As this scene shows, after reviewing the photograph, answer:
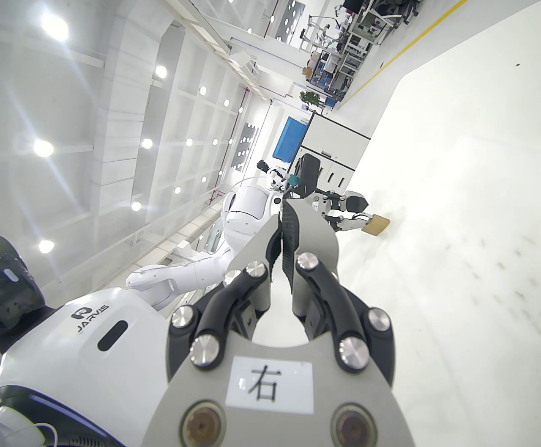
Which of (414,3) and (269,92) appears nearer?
(414,3)

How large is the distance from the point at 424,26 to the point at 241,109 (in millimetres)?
4863

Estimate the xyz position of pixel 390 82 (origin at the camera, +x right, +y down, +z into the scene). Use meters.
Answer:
(1.609, -1.827, 2.683)

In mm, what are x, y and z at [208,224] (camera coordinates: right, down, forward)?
(-2055, 315, 6311)

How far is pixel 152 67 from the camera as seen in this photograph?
3059mm

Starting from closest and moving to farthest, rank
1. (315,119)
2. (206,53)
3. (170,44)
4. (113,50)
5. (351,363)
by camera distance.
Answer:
(351,363) < (315,119) < (113,50) < (170,44) < (206,53)

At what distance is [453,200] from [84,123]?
3.997 m

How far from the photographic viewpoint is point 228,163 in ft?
20.801

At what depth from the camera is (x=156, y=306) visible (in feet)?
1.984

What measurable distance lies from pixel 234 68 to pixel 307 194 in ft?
19.946

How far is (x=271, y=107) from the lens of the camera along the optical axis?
606.1cm

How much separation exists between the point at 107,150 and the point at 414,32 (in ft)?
15.824

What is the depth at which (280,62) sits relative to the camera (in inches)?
192.18

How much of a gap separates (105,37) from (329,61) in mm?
4747

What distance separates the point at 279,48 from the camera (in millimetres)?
4705

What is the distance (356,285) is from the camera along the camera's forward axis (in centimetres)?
39.9

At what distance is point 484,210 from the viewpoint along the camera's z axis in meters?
0.197

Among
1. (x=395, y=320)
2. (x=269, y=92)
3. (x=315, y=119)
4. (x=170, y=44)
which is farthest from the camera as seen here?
(x=269, y=92)

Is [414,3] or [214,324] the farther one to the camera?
[414,3]

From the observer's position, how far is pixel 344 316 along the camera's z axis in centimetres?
6.4

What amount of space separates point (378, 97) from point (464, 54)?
3274mm

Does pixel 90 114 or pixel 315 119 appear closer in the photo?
pixel 315 119

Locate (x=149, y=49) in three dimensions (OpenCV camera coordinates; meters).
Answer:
(-1.938, -2.552, 2.871)
